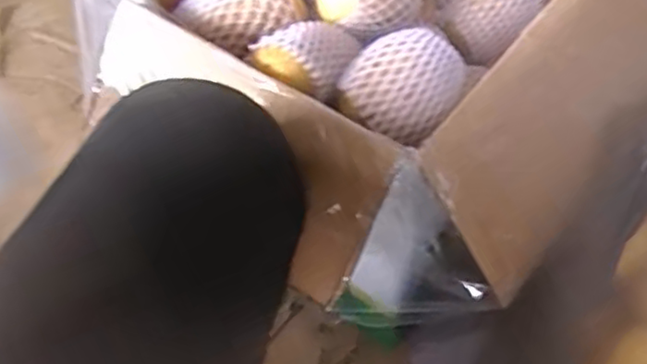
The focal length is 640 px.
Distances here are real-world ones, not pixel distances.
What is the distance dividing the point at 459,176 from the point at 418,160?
4.8 centimetres

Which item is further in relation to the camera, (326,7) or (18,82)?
(18,82)

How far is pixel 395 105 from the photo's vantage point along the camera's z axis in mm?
482

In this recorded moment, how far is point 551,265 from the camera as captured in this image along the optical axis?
583 mm

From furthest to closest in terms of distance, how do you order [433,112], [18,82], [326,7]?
1. [18,82]
2. [326,7]
3. [433,112]

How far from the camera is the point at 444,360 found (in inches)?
28.04

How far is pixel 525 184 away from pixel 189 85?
0.269 meters

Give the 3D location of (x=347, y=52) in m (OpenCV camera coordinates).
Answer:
(0.022, -0.110, 0.535)

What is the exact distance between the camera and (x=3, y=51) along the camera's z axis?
1001 millimetres

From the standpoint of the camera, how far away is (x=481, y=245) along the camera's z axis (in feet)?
1.595

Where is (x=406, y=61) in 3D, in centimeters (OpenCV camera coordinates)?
(6.5, -9.4, 49.2)

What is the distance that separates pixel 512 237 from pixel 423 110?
0.121 meters

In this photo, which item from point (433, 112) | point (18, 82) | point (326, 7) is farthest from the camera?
point (18, 82)

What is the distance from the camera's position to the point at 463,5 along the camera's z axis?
0.620 m

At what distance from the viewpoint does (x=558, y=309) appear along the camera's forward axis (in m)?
0.574

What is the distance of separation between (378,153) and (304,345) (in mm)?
377

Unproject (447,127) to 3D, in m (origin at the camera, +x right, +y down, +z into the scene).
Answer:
(0.093, -0.041, 0.468)

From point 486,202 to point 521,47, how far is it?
0.139 meters

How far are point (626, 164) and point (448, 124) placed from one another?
0.194 meters

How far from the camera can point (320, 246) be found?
0.484 m

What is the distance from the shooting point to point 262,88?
0.484m

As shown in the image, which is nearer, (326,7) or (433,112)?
(433,112)

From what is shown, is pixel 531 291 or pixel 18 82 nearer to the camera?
pixel 531 291
